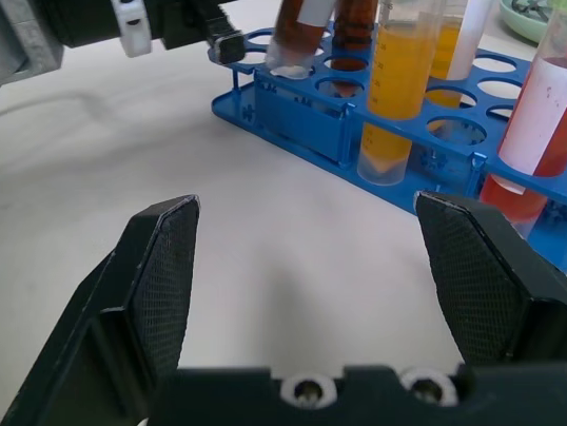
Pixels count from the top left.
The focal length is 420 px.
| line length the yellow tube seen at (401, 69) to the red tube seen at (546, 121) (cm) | 7 |
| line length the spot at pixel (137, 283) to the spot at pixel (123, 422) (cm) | 2 |
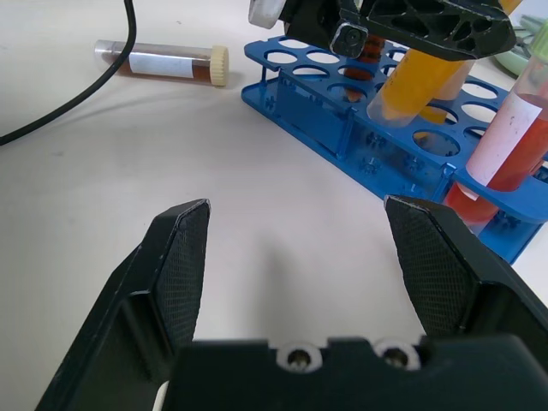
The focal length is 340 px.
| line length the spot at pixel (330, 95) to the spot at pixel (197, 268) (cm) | 18 |
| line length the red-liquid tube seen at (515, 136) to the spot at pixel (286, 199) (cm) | 12 |
